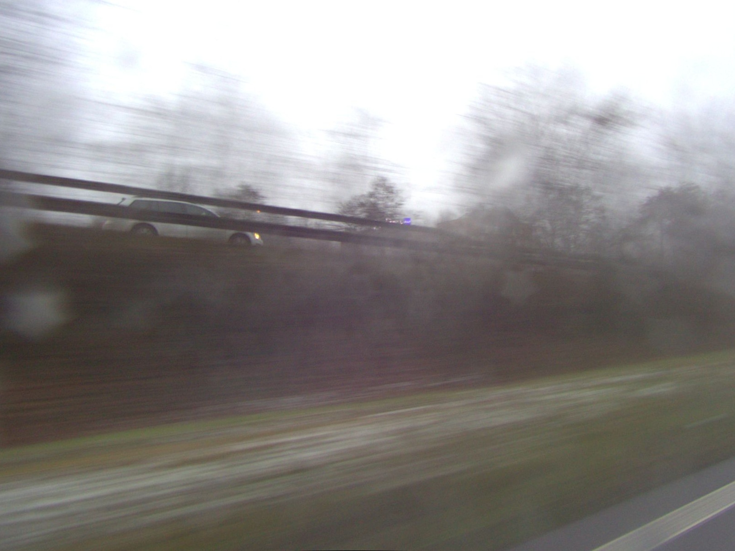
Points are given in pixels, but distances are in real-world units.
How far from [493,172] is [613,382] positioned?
539 cm

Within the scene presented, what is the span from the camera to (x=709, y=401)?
6078 millimetres

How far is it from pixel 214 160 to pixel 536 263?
889 centimetres

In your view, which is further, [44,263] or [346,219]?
[346,219]

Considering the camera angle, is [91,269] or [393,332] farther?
[393,332]

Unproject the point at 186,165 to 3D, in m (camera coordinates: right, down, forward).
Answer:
(-3.10, -1.81, 7.68)

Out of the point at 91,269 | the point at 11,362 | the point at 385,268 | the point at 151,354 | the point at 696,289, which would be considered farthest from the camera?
the point at 696,289

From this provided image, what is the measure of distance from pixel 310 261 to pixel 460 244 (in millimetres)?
4110

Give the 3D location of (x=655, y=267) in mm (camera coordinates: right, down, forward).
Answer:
(8468, -208, 13588)

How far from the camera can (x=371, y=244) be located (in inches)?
419

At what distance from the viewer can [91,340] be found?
7.08m

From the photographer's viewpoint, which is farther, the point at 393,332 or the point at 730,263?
the point at 730,263

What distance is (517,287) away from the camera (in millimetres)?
12194

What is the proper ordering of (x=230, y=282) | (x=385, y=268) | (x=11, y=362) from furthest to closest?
(x=385, y=268), (x=230, y=282), (x=11, y=362)

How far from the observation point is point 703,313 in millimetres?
15839

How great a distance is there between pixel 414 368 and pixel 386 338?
3.28ft

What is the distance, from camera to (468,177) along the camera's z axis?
1130cm

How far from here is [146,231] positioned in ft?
22.6

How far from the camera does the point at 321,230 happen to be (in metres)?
10.2

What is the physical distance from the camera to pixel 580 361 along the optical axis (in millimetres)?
10537

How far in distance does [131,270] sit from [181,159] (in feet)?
6.91

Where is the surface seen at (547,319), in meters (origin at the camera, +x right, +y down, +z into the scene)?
(4.82, 1.15, 12.29)

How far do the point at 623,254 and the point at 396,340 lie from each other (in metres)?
8.29
